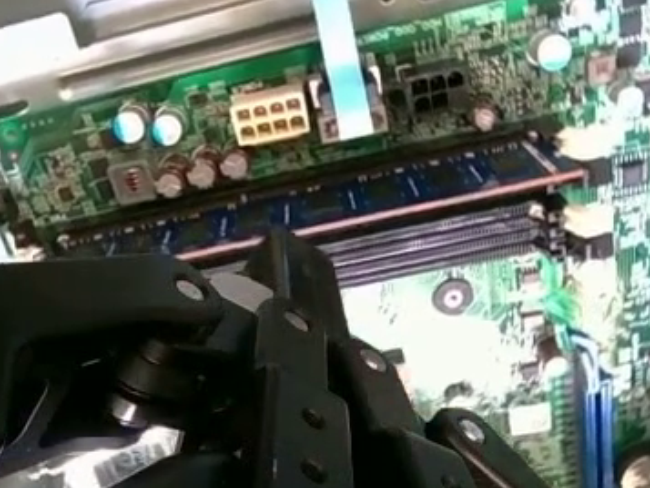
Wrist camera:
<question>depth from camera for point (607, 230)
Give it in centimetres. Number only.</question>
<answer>19.0</answer>
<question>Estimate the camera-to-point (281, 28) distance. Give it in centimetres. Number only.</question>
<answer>19.1</answer>
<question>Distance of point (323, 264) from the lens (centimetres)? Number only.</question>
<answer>15.0</answer>
